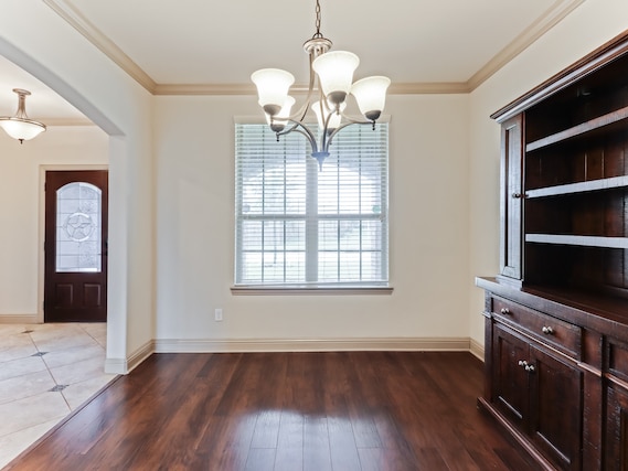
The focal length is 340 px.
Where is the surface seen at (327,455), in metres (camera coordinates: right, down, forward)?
(0.08, 1.27, 1.97)

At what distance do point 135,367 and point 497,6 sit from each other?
4.15 metres

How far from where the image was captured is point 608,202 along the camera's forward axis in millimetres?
1916

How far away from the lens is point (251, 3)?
229 cm

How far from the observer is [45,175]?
15.6 ft

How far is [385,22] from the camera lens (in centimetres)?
250

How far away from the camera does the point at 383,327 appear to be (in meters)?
3.61

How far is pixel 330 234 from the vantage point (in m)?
3.65

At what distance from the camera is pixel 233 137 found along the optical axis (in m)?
3.60

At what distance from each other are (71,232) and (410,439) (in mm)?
5000

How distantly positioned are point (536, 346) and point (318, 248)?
7.23 feet

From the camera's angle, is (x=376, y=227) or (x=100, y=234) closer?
(x=376, y=227)

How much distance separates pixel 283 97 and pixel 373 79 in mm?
507

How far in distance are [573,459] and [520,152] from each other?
5.37 feet

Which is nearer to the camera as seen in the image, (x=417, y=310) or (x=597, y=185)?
(x=597, y=185)

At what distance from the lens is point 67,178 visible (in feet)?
15.7

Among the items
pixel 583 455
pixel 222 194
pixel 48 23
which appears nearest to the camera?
pixel 583 455

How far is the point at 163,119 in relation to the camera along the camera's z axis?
3615mm

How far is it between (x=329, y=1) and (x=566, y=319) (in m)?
2.32

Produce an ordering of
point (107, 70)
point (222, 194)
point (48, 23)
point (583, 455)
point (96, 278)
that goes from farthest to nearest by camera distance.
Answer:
point (96, 278) → point (222, 194) → point (107, 70) → point (48, 23) → point (583, 455)

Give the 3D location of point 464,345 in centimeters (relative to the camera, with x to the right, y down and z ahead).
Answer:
(158, 116, 358)

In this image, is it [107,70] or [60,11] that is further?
[107,70]

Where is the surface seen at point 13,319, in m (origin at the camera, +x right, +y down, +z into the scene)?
(-4.09, 1.14, 4.71)
